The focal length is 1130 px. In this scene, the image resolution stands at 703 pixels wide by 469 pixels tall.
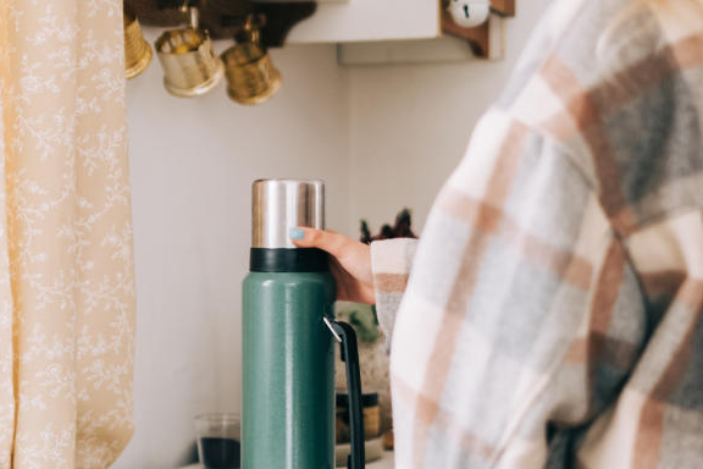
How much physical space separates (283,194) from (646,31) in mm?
448

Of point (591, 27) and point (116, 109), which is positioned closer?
point (591, 27)

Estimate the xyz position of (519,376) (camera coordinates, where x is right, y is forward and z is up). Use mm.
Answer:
(115, 788, -97)

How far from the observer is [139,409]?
153 centimetres

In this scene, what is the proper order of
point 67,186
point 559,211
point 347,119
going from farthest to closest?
point 347,119, point 67,186, point 559,211

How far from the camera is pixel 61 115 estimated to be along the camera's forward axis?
1.10 metres

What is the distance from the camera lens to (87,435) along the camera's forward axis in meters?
1.24

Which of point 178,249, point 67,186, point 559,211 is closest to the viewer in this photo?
point 559,211

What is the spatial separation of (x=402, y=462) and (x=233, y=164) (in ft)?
3.28

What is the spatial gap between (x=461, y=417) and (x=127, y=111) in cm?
82

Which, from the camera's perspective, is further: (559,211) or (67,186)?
(67,186)

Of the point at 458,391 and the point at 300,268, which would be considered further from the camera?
the point at 300,268

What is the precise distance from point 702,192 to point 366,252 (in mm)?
442

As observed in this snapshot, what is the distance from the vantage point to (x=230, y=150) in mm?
1790

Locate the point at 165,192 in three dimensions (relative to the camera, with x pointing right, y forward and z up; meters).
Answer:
(-0.27, 1.60, 0.06)

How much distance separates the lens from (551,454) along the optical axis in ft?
2.73

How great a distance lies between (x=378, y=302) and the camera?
1079 millimetres

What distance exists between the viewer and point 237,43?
168 centimetres

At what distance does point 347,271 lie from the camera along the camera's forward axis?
3.88ft

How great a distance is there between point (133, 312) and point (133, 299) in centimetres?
1

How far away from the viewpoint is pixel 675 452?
0.81 metres

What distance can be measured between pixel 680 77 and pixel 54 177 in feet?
1.99

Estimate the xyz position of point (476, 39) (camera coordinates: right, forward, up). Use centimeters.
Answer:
(22, 203, 35)
